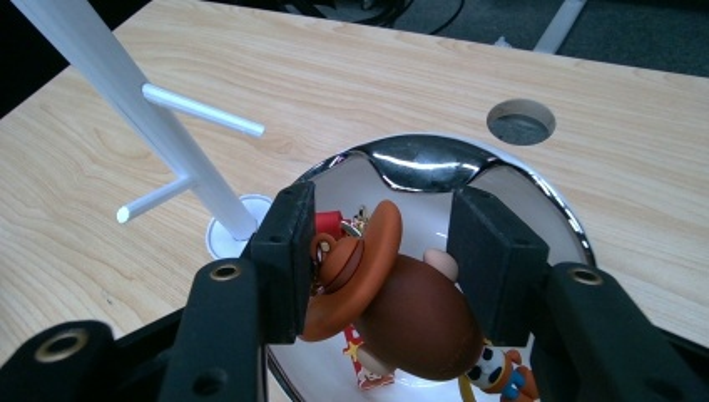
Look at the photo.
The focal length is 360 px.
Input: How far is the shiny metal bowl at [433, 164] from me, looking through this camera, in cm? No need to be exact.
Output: 13
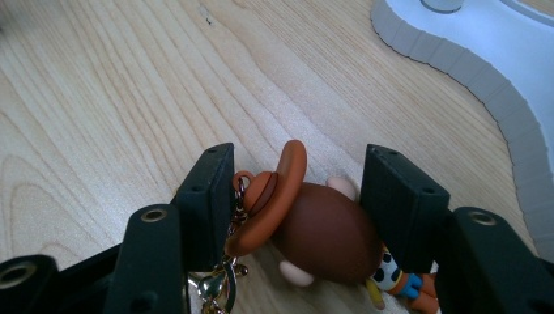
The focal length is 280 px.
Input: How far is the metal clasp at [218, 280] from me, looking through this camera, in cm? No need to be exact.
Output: 8
